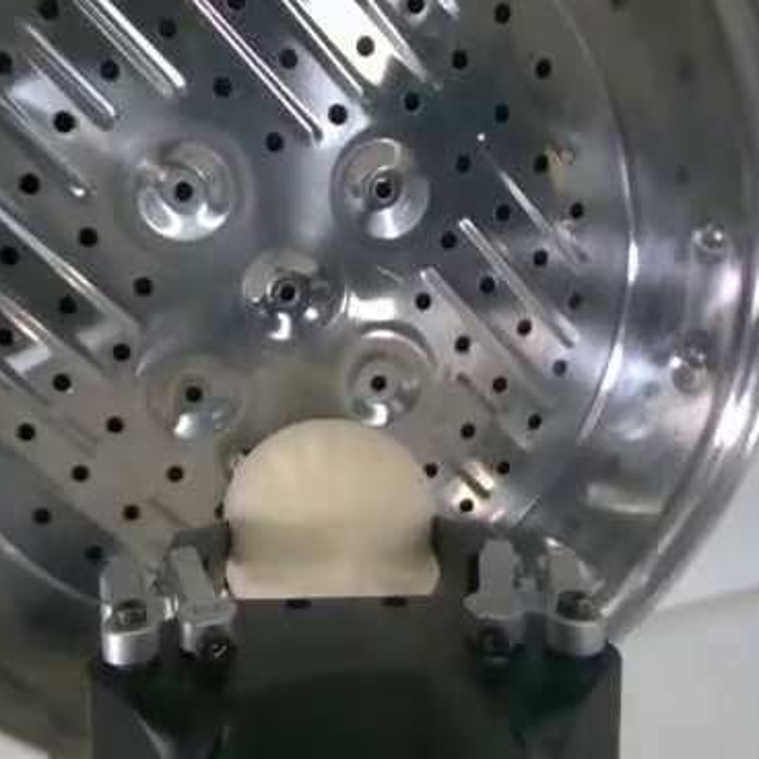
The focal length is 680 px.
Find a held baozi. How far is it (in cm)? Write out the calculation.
Pixel: (331, 506)
Edge pixels: (225, 508), (436, 508)
Span in the image = 436 - 225 = 211 px
Real span ~ 7.4 cm
Distance from the camera = focal length * real span / span in the image = 680 * 7.4 / 211 = 23.8 cm
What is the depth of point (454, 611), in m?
0.162
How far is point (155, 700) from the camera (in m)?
0.130
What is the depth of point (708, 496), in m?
0.226
